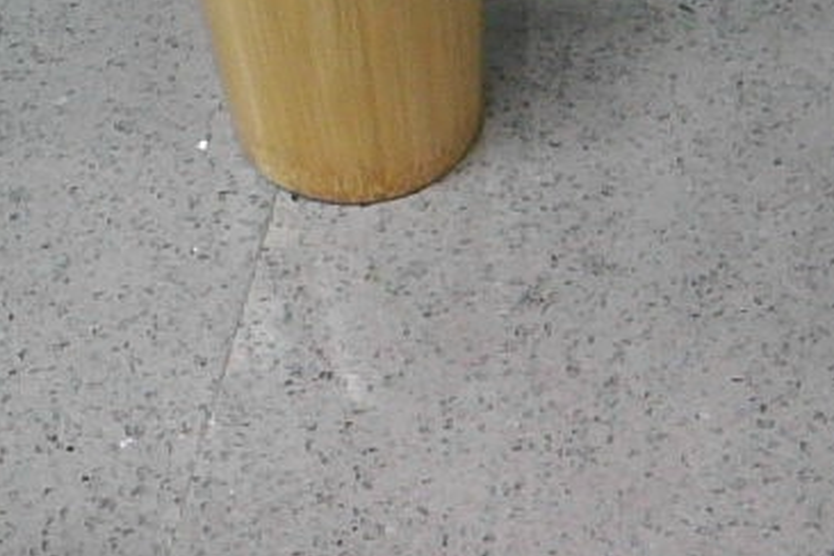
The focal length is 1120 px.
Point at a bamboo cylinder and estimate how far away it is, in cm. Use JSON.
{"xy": [342, 12], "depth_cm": 28.5}
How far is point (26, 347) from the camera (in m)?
0.32
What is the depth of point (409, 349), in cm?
31.9
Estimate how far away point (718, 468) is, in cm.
29.8
